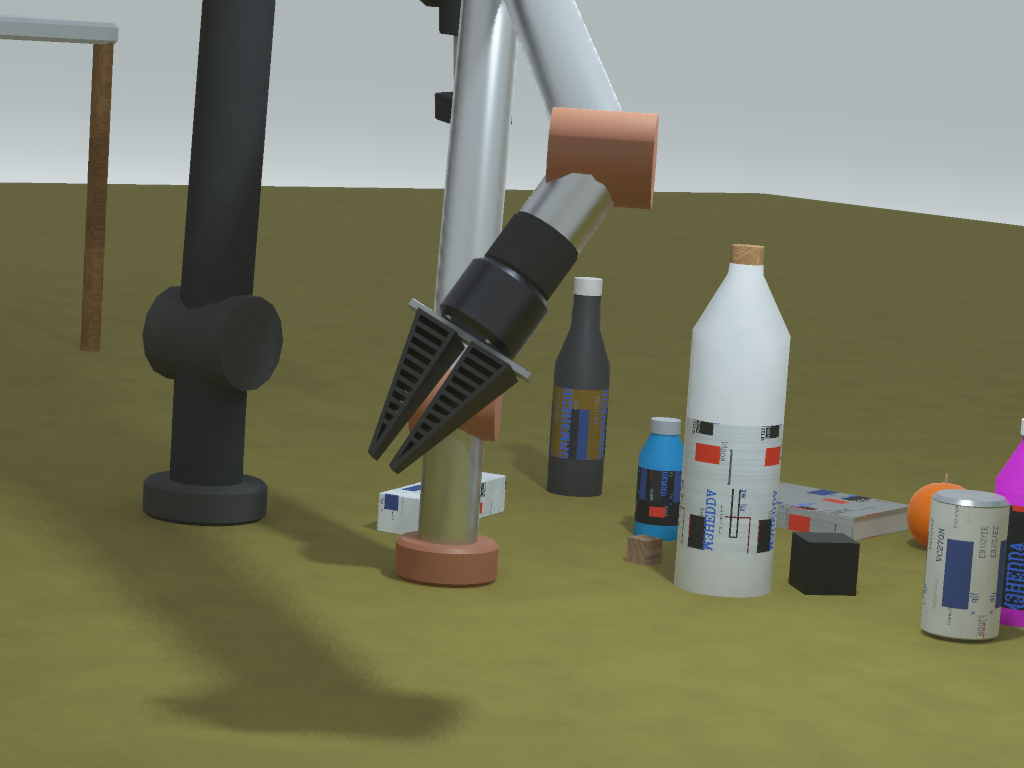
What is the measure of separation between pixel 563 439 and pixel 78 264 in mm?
2347

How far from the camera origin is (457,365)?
1.924 meters

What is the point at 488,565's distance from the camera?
2394 millimetres

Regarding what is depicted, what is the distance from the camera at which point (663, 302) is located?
16.534ft

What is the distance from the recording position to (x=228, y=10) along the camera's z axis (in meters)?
2.559

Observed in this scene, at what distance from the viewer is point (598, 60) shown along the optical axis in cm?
209.0

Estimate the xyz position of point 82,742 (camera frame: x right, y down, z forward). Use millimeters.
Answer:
(-287, 240, 1811)

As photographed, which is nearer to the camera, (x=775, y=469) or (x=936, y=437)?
(x=775, y=469)

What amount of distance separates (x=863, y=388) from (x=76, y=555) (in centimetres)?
179.3

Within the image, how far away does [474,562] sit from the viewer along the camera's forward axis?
93.76 inches

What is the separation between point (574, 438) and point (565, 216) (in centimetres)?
95.6

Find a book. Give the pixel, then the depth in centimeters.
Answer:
(837,512), 274.8 centimeters

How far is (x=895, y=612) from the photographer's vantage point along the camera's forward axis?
94.40 inches

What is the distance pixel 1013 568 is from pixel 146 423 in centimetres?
120.8

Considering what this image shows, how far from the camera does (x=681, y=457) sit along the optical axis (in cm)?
266.3

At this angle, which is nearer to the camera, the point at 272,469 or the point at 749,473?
the point at 749,473

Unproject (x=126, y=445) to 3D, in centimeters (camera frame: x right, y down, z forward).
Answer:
(-43.1, 6.9, 303.0)

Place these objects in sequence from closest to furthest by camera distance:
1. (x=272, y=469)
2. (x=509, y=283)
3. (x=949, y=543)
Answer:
(x=509, y=283)
(x=949, y=543)
(x=272, y=469)
